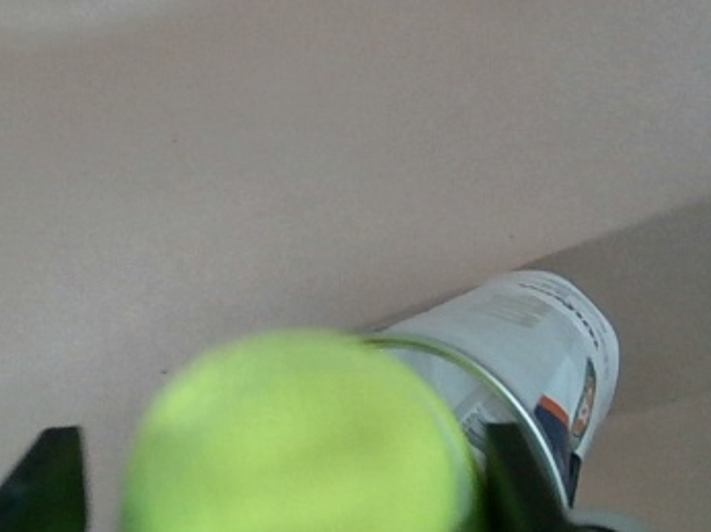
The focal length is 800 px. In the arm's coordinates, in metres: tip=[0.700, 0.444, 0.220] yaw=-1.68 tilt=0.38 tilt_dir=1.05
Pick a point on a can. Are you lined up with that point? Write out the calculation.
Can: at (520, 350)
Spot straight below the gripper: (283, 448)
Error right in the image ≈ 0.042 m
Error up in the image ≈ 0.012 m
Image right, in the arm's axes = (cos(yaw), sin(yaw)) = (cos(-1.68), sin(-1.68)) = (-0.109, -0.994)
Image up, in the arm's axes = (-sin(yaw), cos(yaw)) = (0.994, -0.109)
Move = error right × image right + error up × image up = 0.042 × (-0.109, -0.994) + 0.012 × (0.994, -0.109) = (0.007, -0.043) m
Target = tip + move = (0.700, 0.444) + (0.007, -0.043) = (0.707, 0.401) m
Length of the move = √(0.007² + (-0.043)²) = 0.044 m
Lined up (within 0.02 m)? 0.044 ≥ 0.02, so no
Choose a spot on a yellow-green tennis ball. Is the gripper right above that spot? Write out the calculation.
Yellow-green tennis ball: at (301, 514)
Spot straight below the gripper: (283, 448)
Error right in the image ≈ 0.018 m
Error up in the image ≈ 0.001 m
Image right, in the arm's axes = (cos(yaw), sin(yaw)) = (cos(-1.68), sin(-1.68)) = (-0.109, -0.994)
Image up, in the arm's axes = (-sin(yaw), cos(yaw)) = (0.994, -0.109)
Move = error right × image right + error up × image up = 0.018 × (-0.109, -0.994) + 0.001 × (0.994, -0.109) = (-0.001, -0.018) m
Target = tip + move = (0.700, 0.444) + (-0.001, -0.018) = (0.699, 0.426) m
Length of the move = √((-0.001)² + (-0.018)²) = 0.018 m
Lined up (within 0.02 m)? 0.018 < 0.02, so yes
